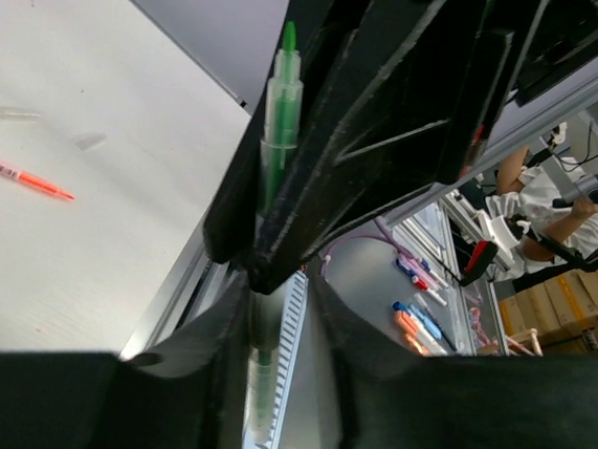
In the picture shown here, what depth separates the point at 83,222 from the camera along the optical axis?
359 mm

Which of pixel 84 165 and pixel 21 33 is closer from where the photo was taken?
pixel 84 165

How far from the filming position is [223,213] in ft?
0.341

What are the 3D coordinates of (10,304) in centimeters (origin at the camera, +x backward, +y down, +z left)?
(-28.4, 5.7, 20.6)

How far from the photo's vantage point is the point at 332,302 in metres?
0.112

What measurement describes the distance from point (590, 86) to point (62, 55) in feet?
2.479

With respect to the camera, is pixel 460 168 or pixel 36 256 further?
pixel 36 256

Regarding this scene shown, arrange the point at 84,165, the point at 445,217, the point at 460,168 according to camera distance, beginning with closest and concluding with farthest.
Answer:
the point at 460,168 < the point at 84,165 < the point at 445,217

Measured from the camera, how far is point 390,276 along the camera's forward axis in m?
0.744

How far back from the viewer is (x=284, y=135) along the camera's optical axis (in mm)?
104

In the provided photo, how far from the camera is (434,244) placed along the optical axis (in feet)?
3.323

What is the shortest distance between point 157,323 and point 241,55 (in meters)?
0.536

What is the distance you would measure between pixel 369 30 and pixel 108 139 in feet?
1.329

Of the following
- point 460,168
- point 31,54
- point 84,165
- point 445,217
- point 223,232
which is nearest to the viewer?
point 223,232

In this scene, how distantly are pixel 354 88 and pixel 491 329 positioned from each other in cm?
243.6

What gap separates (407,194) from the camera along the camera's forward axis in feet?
0.442

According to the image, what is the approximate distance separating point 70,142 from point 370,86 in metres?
0.389

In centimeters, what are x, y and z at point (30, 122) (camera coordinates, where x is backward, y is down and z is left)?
(-37.4, -9.6, 25.1)

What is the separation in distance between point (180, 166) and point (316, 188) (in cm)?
43.0

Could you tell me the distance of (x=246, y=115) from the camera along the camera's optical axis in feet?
2.242

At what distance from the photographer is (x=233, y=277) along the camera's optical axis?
18.09 inches

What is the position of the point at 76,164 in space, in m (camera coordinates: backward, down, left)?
(-0.387, -0.058, 0.214)

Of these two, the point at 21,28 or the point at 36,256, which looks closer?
the point at 36,256
